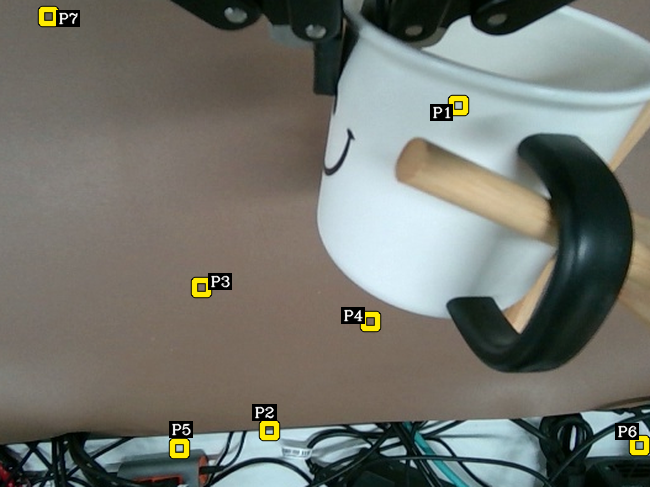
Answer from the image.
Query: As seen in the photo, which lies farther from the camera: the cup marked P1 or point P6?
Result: Point P6.
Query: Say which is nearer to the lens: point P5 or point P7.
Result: Point P7.
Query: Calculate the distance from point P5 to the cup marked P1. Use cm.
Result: 52.8 centimeters.
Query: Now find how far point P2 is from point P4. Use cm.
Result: 17.1 centimeters.
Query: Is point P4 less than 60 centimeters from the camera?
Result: Yes.
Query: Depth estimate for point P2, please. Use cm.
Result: 51.8 centimeters.
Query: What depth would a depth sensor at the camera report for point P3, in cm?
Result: 46.8 centimeters.
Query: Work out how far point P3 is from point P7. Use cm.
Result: 27.7 centimeters.
